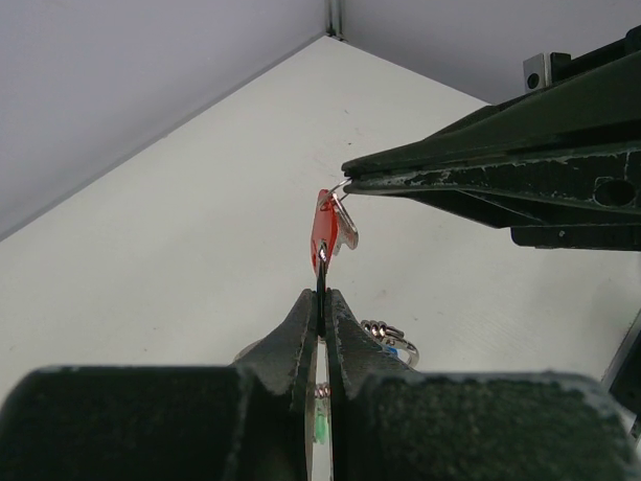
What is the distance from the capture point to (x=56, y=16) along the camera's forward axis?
0.527 meters

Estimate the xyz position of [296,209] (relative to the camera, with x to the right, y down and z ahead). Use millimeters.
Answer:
(-34, -43, 582)

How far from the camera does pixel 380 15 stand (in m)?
0.800

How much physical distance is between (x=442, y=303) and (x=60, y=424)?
0.483 metres

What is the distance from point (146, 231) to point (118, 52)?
10.56 inches

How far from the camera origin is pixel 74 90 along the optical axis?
23.02 inches

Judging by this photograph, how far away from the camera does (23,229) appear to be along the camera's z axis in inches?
23.55

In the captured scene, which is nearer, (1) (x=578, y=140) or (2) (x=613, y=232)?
(1) (x=578, y=140)

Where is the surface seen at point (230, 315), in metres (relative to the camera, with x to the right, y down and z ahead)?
(-0.108, 0.090, 0.494)

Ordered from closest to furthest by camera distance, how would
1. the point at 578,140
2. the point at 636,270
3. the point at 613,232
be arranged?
the point at 578,140, the point at 613,232, the point at 636,270

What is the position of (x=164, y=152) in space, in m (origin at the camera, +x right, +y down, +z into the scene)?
(-0.255, -0.145, 0.674)

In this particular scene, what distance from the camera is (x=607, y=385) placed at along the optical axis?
41.6 centimetres

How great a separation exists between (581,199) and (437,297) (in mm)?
385

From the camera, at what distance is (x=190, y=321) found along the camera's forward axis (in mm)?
492

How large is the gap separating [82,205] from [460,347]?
0.568m

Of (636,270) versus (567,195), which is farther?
(636,270)

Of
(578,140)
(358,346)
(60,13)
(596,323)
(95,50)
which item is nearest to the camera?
(358,346)

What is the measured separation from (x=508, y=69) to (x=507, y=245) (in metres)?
0.348

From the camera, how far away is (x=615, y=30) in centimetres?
55.4

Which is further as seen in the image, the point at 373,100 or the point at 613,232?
the point at 373,100

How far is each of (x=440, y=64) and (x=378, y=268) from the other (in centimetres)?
47.6

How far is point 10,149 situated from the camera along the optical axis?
0.563 metres

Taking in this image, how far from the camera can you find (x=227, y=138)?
0.682m
